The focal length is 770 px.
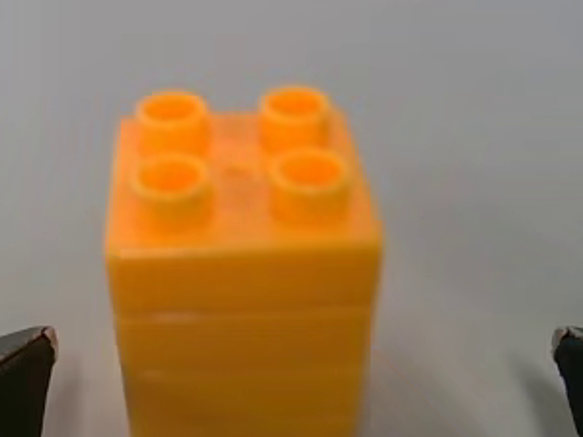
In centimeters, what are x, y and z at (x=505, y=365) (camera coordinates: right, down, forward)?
(3.5, 2.4, 12.6)

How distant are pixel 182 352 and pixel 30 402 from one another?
2.0 cm

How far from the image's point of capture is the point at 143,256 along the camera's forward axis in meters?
0.089

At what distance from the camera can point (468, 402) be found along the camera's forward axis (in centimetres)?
11.9

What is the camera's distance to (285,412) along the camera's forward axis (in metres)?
0.105

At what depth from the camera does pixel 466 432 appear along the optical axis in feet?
0.375

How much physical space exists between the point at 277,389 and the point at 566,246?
77mm

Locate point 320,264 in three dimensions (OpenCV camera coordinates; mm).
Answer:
(3, 6, 91)

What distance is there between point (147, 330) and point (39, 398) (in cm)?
1.6

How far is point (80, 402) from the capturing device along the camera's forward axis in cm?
11.3

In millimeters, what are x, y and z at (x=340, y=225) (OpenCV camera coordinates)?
(6, 1, 92)

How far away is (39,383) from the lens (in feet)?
0.310

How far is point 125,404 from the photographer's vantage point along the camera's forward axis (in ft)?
0.374

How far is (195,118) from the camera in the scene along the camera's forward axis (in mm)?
105

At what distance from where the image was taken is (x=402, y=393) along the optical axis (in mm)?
120
